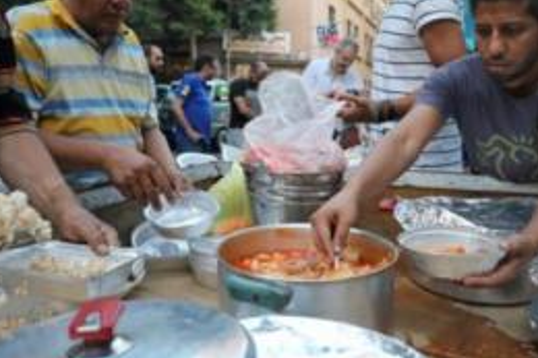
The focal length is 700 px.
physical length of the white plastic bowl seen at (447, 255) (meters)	0.2
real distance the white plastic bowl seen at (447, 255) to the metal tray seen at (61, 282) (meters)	0.7
